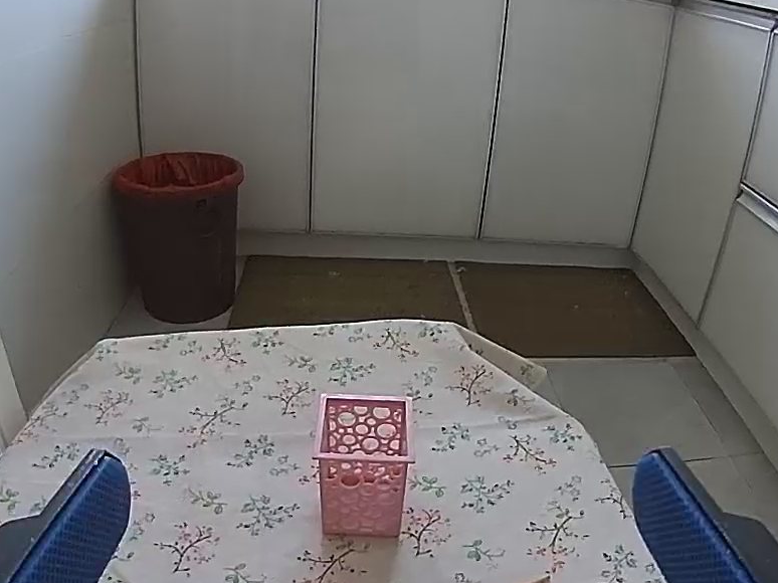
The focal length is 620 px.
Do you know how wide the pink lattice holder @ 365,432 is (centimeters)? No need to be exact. about 7 centimeters
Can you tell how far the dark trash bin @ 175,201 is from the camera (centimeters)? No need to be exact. about 110 centimeters
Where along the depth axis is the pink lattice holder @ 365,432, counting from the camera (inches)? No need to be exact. about 20 inches
